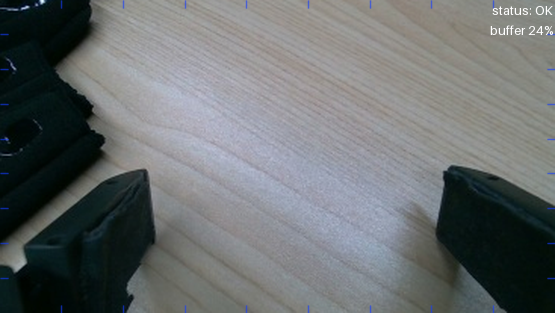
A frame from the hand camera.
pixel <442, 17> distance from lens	0.149 m
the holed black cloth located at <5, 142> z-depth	0.094 m
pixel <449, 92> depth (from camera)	0.130 m
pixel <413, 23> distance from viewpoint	0.147 m
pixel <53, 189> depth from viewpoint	0.100 m
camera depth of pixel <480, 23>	0.148 m
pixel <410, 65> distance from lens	0.135 m
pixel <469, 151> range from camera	0.118 m
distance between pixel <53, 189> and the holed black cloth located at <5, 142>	0.019 m
